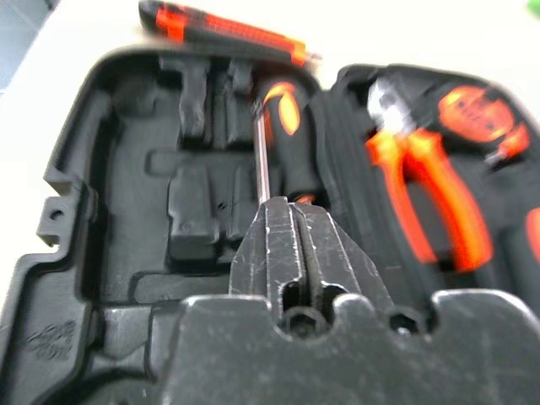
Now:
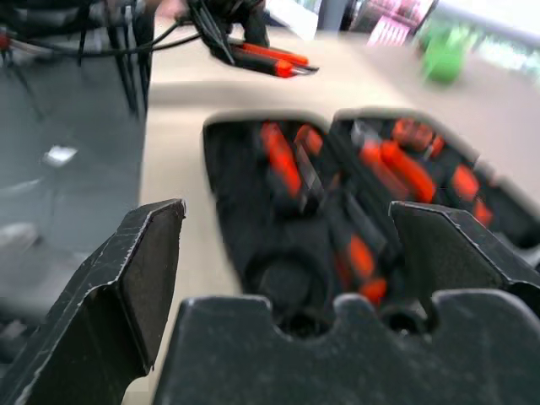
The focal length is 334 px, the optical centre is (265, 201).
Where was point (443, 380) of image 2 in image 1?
on the gripper
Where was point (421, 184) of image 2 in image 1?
[462, 225]
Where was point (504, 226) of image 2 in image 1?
out of view
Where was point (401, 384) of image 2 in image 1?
on the gripper
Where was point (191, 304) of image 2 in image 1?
on the gripper
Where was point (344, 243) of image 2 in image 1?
hidden
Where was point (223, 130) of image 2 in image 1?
[138, 75]
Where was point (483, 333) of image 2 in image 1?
on the gripper
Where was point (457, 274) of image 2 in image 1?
on the gripper
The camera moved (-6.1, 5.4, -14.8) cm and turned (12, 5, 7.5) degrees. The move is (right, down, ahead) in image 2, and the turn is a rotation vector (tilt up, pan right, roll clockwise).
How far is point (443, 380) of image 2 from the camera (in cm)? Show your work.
In image 1: it moves with the camera, so can't triangulate
Estimated depth: about 4.0 cm
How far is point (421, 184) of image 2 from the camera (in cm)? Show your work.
In image 1: (462, 225)
Lens distortion: small
With the camera's turn undone = (462, 225) rotated by (-12, -5, -7.5) degrees = (435, 270)
Disparity in y = 270 - 184 = 86 px
Pixels from centre = 270 - 201 = 69 px
Depth = (focal length * move down - pixels from centre * move ahead) / disparity = (334 * 5.4 - 69 * (-14.8)) / 86 = (1803.6 - (-1021.2)) / 86 = 2824.8 / 86 = 32.8 cm
